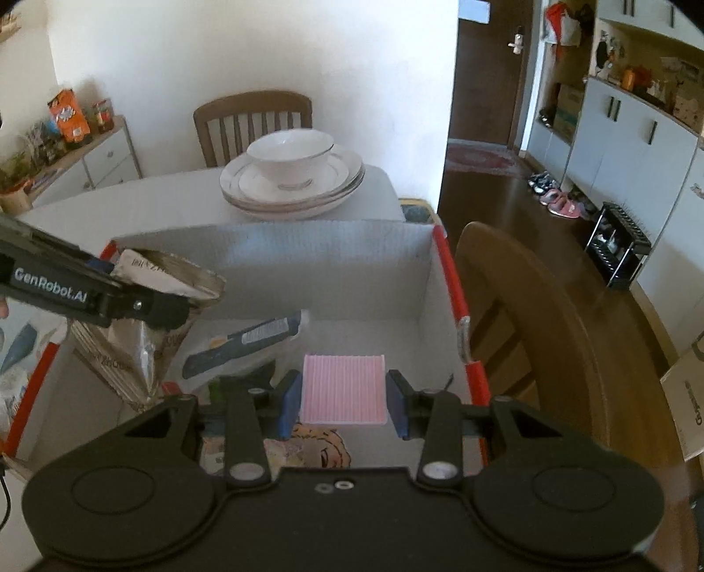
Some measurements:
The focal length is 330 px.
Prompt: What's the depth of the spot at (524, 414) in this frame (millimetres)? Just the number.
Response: 77

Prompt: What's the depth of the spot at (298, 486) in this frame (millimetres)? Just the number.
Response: 53

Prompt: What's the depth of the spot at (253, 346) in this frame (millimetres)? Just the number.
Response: 211

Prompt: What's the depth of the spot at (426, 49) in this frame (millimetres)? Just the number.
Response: 852

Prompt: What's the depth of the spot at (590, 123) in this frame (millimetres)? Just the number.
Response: 1459

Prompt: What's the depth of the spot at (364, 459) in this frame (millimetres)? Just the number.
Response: 221

